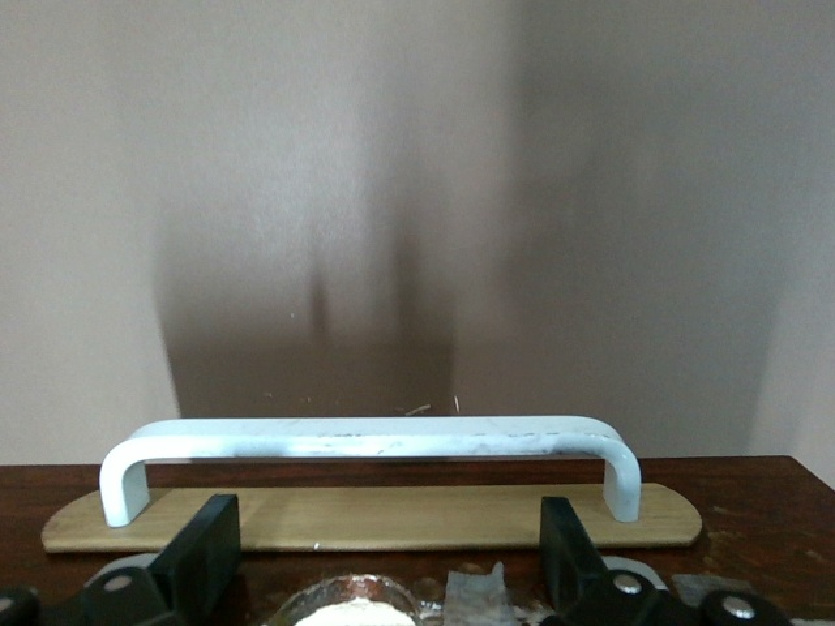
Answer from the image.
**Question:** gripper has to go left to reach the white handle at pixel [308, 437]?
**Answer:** yep

